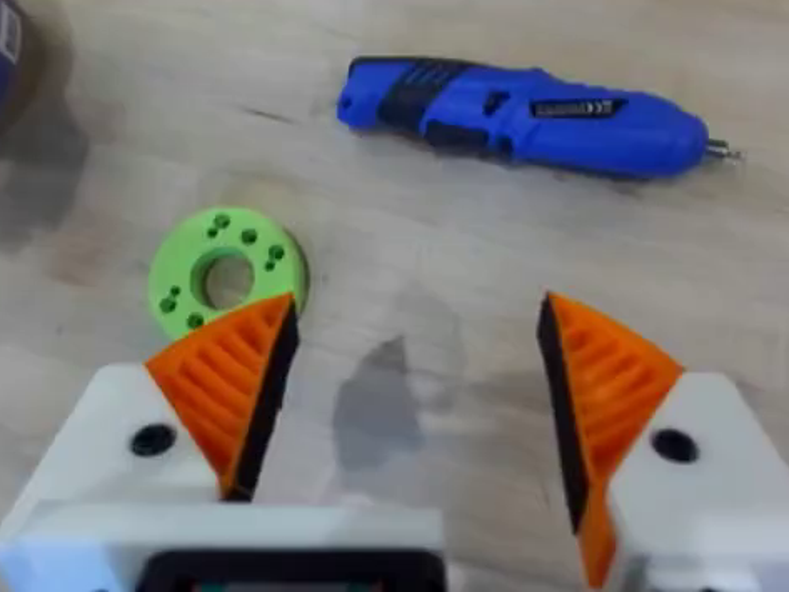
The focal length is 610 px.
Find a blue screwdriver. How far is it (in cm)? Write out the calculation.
Pixel: (519, 115)
Opposite edges: (345, 88), (729, 145)
Size in pixels = sqrt((729 - 345)^2 + (145 - 88)^2) = 388 px
True size ≈ 22.5 cm
Distance = focal length * true size / size in pixels = 610 * 22.5 / 388 = 35.4 cm
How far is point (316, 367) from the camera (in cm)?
35.6
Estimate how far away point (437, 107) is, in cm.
34.3
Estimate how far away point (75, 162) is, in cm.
39.3
